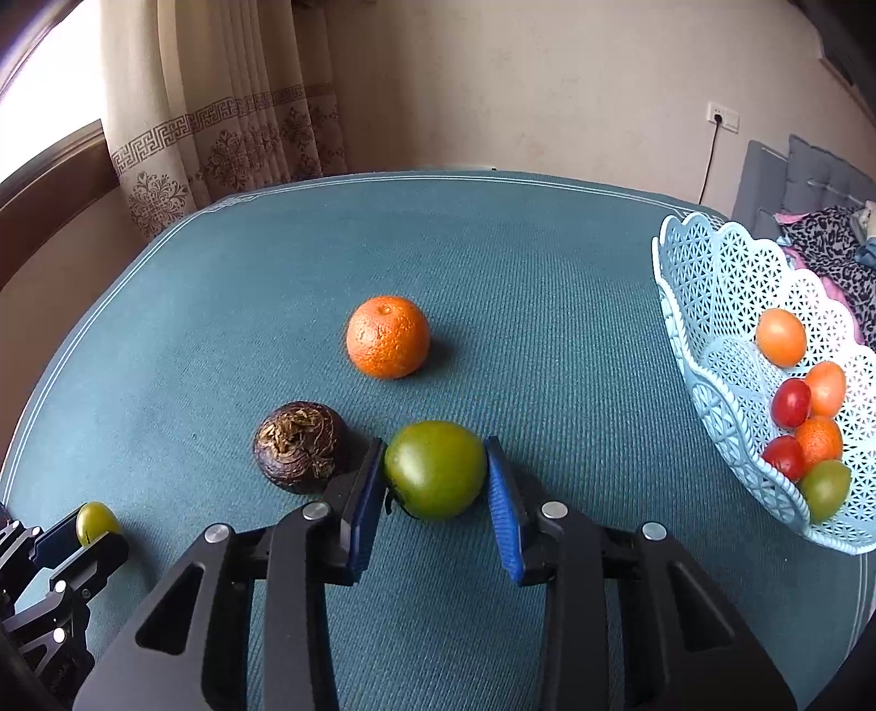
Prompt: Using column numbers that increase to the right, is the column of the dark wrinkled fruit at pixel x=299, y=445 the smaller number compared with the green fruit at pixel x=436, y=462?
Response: yes

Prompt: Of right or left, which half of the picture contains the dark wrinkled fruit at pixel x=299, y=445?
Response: left

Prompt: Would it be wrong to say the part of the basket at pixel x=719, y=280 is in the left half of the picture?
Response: yes

